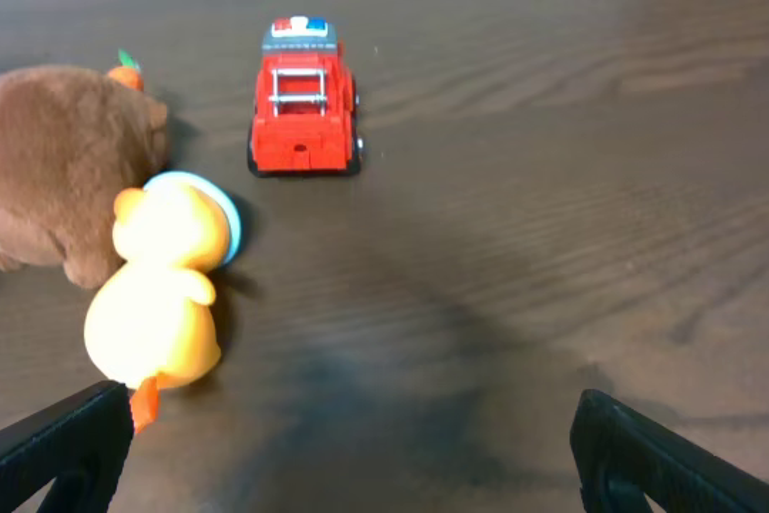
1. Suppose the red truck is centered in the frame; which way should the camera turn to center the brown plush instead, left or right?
Left.
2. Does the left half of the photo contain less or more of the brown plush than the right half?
More.
